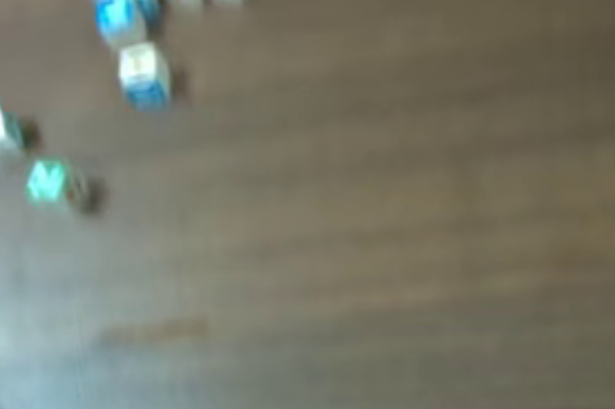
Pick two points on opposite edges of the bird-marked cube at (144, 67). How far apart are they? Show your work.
True size ≈ 5.1 cm
Endpoints: (144, 43), (144, 108)
Size in pixels = 108 - 43 = 65 px
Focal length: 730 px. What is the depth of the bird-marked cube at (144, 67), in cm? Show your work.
Distance = focal length × true size / size in pixels = 730 × 5.1 / 65 = 57.3 cm
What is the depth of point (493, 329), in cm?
46.1
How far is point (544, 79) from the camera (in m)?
0.54
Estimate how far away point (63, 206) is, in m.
0.55
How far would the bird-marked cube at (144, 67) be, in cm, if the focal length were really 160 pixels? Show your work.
Distance = focal length × true size / size in pixels = 160 × 5.1 / 65 = 12.6 cm
